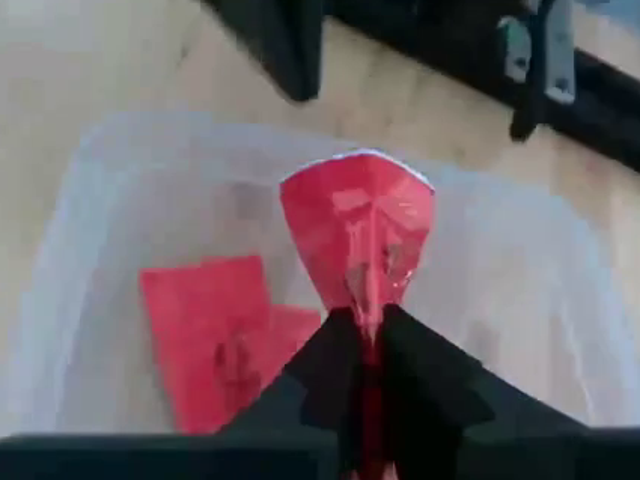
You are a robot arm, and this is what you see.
farthest of the spot at column 422, row 3 and the spot at column 259, row 80: spot at column 422, row 3
measured depth of the spot at column 562, row 208 (cm): 28
the spot at column 12, row 283 camera distance (cm): 17
farther from lens, the spot at column 481, row 119 or the spot at column 196, row 101: spot at column 481, row 119
range to the spot at column 88, row 375 (cm): 16
real distance the spot at column 259, row 80 to the spot at column 422, row 3 (cm): 12
